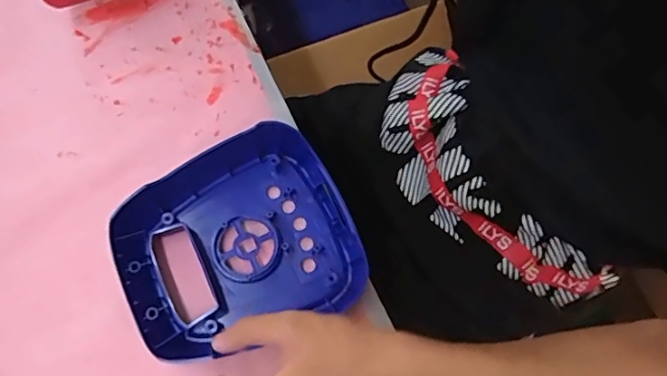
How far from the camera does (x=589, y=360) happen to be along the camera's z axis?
0.352m

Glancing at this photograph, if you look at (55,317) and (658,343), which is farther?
(55,317)

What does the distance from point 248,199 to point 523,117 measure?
0.250 metres

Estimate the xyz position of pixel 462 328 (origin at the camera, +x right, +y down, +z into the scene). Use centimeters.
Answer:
(14.0, 15.3, 56.2)

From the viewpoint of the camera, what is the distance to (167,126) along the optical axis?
18.45 inches

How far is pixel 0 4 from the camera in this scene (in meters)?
0.506

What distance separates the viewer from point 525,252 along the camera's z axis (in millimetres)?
521

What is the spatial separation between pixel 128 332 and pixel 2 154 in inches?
7.84

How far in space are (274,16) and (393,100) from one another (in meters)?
0.709

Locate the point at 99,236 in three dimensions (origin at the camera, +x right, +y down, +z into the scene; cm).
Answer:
(-19.6, 4.1, 43.1)

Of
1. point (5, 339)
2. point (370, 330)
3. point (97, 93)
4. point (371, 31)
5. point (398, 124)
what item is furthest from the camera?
point (371, 31)

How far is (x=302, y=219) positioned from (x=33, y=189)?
23.4 cm

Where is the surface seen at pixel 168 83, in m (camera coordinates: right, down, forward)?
(-0.154, -0.097, 0.484)

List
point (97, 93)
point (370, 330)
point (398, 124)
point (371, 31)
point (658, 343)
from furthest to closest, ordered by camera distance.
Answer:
point (371, 31)
point (398, 124)
point (97, 93)
point (658, 343)
point (370, 330)

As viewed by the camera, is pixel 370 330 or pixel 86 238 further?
pixel 86 238

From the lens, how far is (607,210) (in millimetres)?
416

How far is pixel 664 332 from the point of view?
363 millimetres

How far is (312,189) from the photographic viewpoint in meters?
0.446

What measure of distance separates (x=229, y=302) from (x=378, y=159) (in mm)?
249

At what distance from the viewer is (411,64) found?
60.1 centimetres

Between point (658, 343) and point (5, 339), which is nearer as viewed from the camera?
point (658, 343)

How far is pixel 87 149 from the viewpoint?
1.511ft

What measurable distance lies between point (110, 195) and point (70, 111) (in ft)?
0.312
